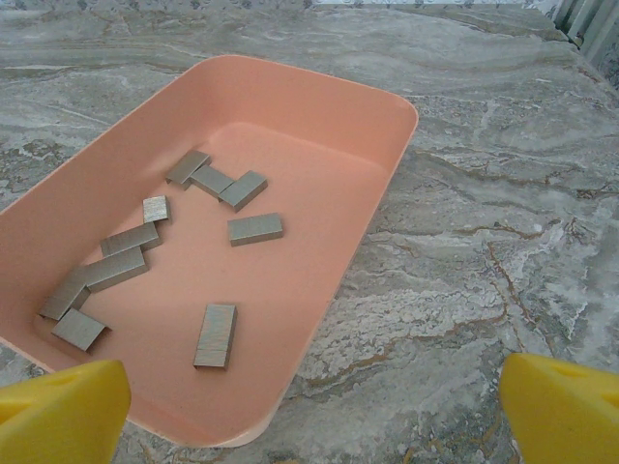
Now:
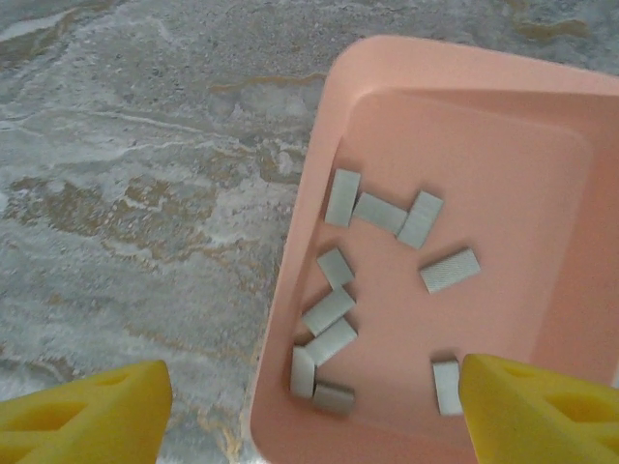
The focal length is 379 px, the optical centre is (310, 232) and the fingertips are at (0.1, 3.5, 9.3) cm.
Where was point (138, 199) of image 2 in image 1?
[30, 150]
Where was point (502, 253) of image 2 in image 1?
[306, 226]
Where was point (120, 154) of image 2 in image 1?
[41, 125]
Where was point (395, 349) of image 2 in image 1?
[178, 290]
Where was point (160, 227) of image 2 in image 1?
[31, 169]
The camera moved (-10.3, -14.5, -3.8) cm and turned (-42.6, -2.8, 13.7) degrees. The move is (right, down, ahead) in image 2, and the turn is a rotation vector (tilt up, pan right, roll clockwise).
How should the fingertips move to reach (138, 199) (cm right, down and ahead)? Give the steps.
Match in image 1: (30, 150)
Lens distortion: small
Without the rotation = (30, 150) rotated by (42.6, 2.8, -13.7) degrees = (-136, -144)
Disparity in y = -144 − 199 = -343 px
Pixels from centre = -144 − 232 = -376 px
Depth = (focal length × move down − pixels from centre × move ahead) / disparity = (379 × (-14.5) − (-376) × (-3.8)) / (-343) = (-5495.5 − 1428.8) / (-343) = -6924.3 / (-343) = 20.2 cm
Right of the camera = (x − centre x) × depth / focal length = (138 − 310) × 20.2 / 379 = -9.2 cm
Down from the camera = (y − centre y) × depth / focal length = (199 − 232) × 20.2 / 379 = -1.8 cm
Offset = (right, down, depth) − fingertips = (-9.2, -1.8, 20.2) − (0.1, 3.5, 9.3) = (-9.3, -5.3, 10.9) cm
Between the fingers? no
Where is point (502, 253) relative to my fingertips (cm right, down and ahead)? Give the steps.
Match in image 1: (306, 226)
Lens distortion: small
Without the rotation = (306, 226) rotated by (42.6, 2.8, -13.7) degrees = (282, -125)
Disparity in y = -125 − 253 = -378 px
Pixels from centre = -125 − 232 = -357 px
Depth = (focal length × move down − pixels from centre × move ahead) / disparity = (379 × (-14.5) − (-357) × (-3.8)) / (-378) = (-5495.5 − 1356.6) / (-378) = -6852.1 / (-378) = 18.1 cm
Right of the camera = (x − centre x) × depth / focal length = (502 − 310) × 18.1 / 379 = 9.2 cm
Down from the camera = (y − centre y) × depth / focal length = (253 − 232) × 18.1 / 379 = 1.0 cm
Offset = (right, down, depth) − fingertips = (9.2, 1.0, 18.1) − (0.1, 3.5, 9.3) = (9.1, -2.5, 8.8) cm
Between the fingers? no
